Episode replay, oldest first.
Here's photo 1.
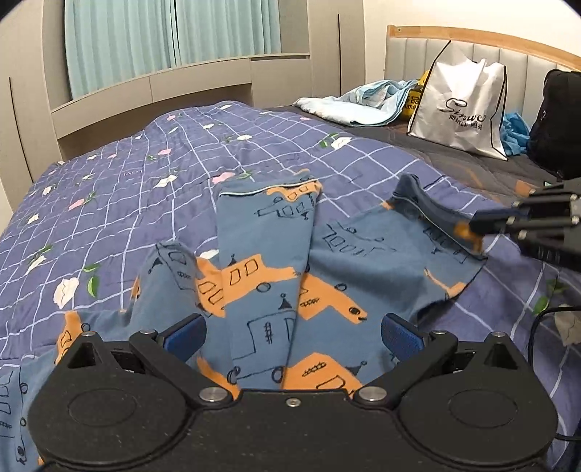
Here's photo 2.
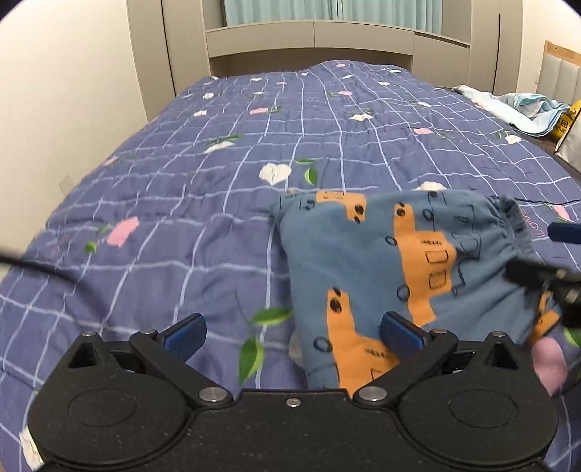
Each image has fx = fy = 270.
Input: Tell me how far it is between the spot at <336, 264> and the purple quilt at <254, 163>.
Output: Around 0.240 meters.
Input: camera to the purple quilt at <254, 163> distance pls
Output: Looks like 0.354 meters.
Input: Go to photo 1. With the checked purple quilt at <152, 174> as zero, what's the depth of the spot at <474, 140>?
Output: It's 0.109 meters farther away.
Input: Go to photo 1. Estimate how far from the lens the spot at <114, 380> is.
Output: About 0.053 meters.
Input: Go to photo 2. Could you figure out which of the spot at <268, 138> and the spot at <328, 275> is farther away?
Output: The spot at <268, 138> lies farther out.
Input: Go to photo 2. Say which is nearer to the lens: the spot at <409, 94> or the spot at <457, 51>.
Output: The spot at <409, 94>, by the look of it.
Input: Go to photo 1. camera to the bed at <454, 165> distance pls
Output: The depth is 0.550 meters.
